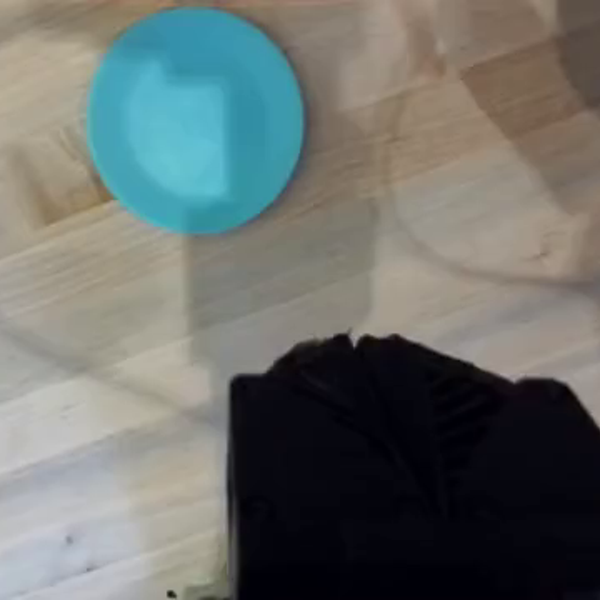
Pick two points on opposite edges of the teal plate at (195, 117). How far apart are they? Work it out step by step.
Real size ≈ 11.6 cm
Opposite edges: (85, 120), (305, 120)
Size in pixels = 305 - 85 = 220 px
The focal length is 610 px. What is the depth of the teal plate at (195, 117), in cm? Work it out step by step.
Depth = focal length × real size / size in pixels = 610 × 11.6 / 220 = 32.2 cm
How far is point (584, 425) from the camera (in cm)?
14.9
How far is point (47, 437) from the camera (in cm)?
38.2
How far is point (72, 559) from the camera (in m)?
0.411
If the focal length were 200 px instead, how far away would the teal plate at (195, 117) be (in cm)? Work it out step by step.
Depth = focal length × real size / size in pixels = 200 × 11.6 / 220 = 10.5 cm
